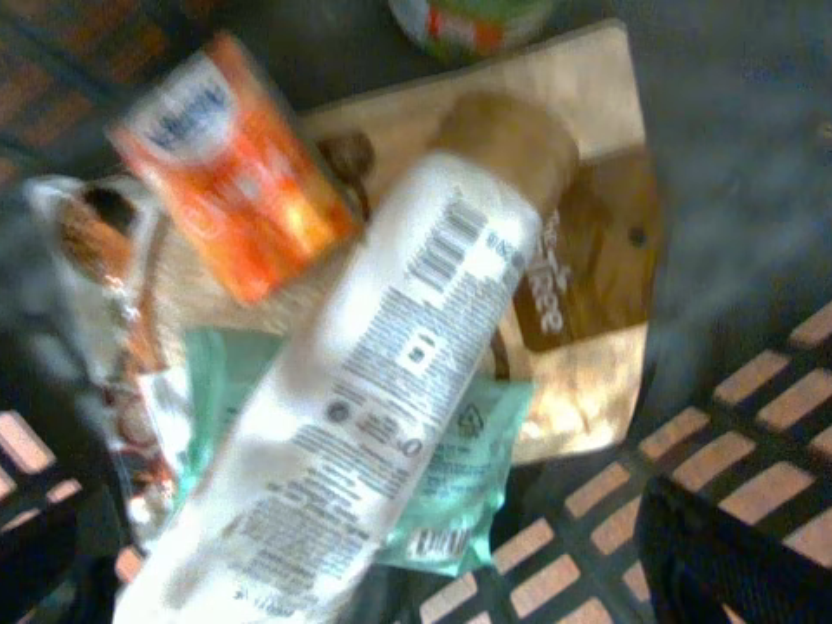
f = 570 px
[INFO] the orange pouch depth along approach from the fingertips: 0.119 m
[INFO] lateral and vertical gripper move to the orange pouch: 0.057 m left, 0.042 m up
